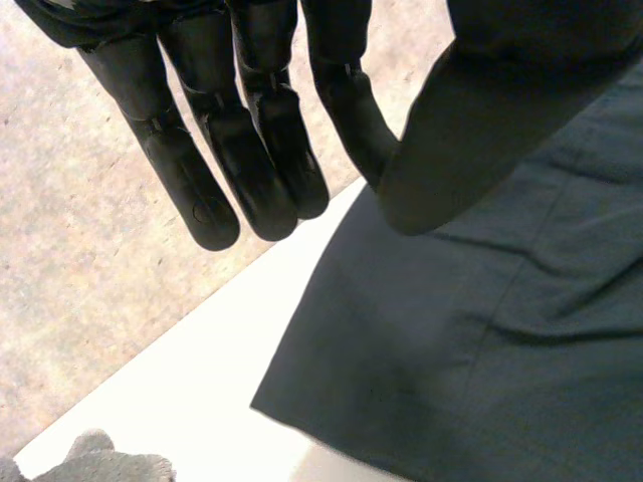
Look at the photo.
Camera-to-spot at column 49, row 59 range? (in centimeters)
54.3 centimeters.
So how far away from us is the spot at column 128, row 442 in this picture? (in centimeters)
43.5 centimeters.
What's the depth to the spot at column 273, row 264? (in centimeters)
64.6 centimeters.
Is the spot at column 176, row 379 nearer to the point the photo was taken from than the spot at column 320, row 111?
Yes.
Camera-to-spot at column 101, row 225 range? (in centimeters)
59.4 centimeters.
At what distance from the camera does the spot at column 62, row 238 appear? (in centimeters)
57.1 centimeters.
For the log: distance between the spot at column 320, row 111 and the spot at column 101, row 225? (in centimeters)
42.9 centimeters.
